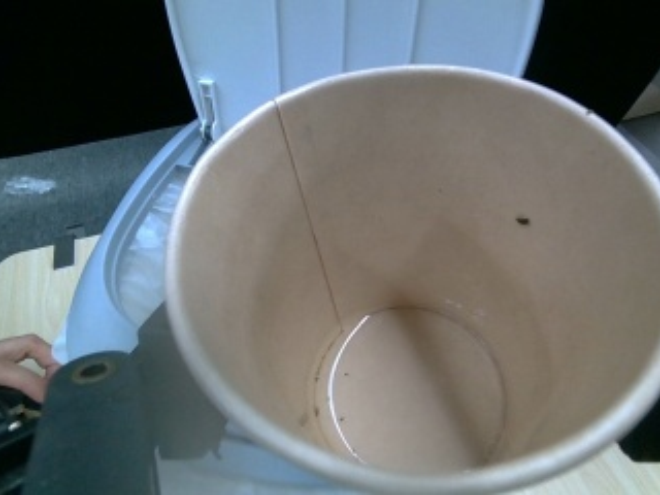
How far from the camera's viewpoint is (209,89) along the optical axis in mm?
243

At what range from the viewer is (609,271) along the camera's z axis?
0.078 metres

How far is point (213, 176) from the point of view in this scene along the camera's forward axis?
0.081 meters

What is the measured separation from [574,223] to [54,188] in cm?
171.3

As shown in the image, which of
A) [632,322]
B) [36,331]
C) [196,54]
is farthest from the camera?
[36,331]

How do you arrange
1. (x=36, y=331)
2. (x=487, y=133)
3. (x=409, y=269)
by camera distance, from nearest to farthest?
1. (x=487, y=133)
2. (x=409, y=269)
3. (x=36, y=331)

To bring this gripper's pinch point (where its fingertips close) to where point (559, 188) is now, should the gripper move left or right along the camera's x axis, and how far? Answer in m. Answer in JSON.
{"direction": "right", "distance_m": 0.030}

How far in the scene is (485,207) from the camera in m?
0.111

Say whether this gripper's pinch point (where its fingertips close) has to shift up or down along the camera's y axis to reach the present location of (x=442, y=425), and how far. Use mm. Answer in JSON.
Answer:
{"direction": "down", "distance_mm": 47}

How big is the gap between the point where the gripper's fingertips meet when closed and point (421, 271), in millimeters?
43

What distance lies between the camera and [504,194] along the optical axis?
10.2 cm

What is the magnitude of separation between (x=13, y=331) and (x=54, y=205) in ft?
3.810

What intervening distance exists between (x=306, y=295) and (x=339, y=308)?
27 mm

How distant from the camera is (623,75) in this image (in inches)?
43.52

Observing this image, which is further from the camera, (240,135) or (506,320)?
(506,320)

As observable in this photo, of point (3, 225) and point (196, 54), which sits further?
point (3, 225)

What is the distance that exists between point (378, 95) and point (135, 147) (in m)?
1.706

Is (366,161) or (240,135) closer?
(240,135)

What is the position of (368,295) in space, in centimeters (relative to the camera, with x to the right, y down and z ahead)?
(1.4, 1.7, 16.1)

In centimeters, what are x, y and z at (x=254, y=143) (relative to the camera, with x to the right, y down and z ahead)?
(-1.4, -2.0, 8.8)

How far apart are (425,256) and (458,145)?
5.1 cm

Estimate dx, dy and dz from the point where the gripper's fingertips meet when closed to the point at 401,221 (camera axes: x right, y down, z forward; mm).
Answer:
(5, -14, 20)

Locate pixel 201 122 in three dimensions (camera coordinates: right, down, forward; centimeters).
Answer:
(-7.2, -7.0, 25.6)

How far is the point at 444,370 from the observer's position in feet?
0.486

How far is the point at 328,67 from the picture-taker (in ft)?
0.727

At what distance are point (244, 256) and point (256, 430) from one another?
0.043m

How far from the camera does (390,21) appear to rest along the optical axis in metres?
0.201
